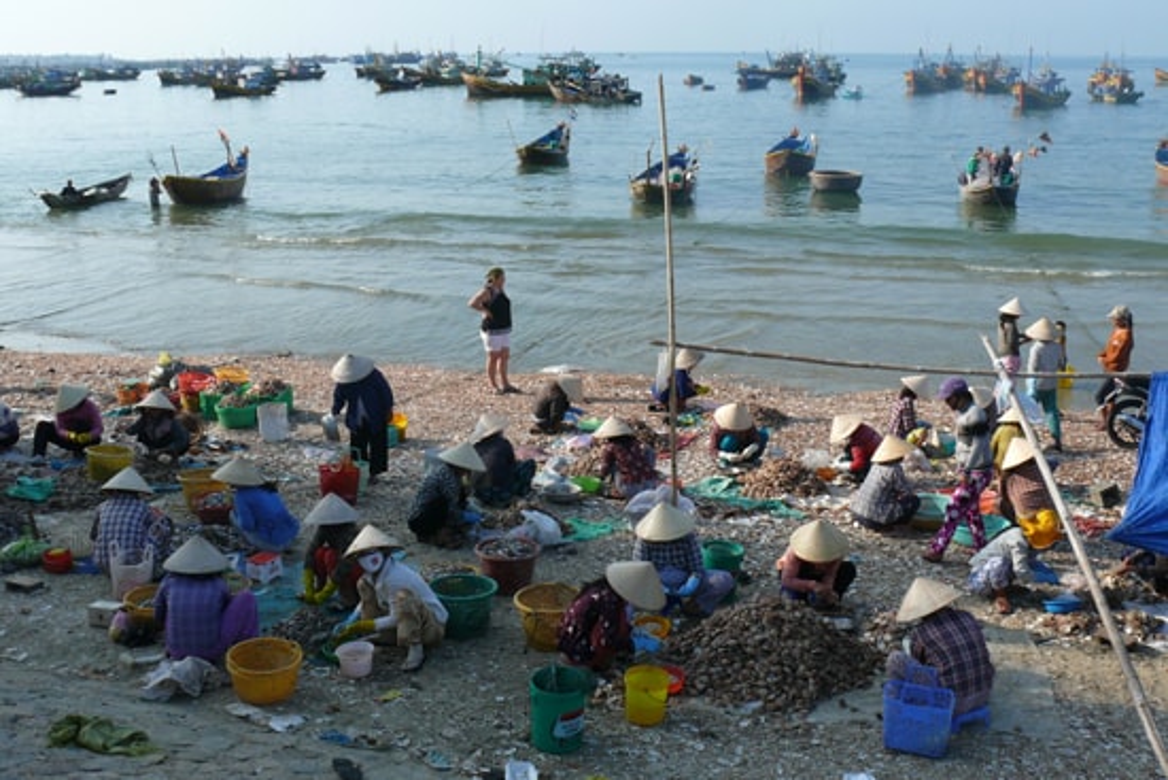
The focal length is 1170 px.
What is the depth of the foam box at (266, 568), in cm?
847.7
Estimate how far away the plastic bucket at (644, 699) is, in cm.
646.5
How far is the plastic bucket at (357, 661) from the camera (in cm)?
693.4
